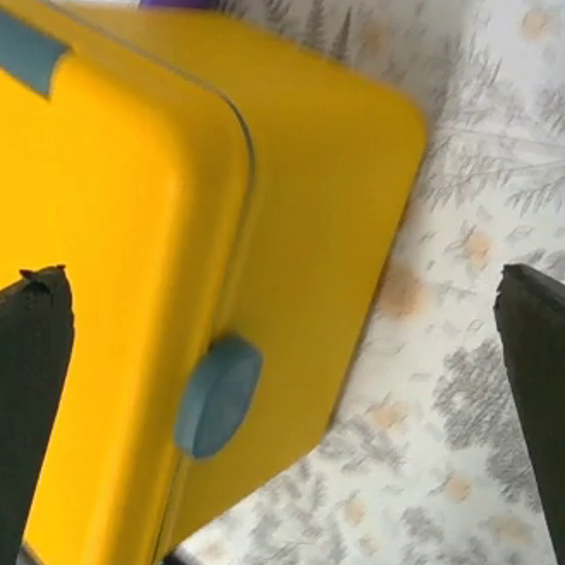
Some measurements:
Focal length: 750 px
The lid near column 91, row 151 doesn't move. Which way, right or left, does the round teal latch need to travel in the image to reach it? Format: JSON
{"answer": "left"}

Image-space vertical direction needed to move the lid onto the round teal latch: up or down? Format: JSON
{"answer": "down"}

